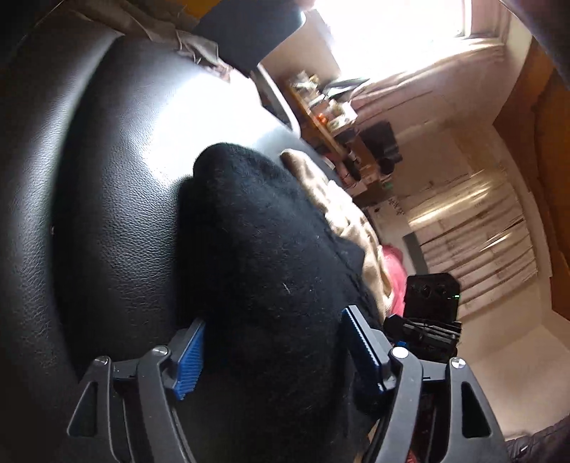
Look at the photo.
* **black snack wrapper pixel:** Not in this picture
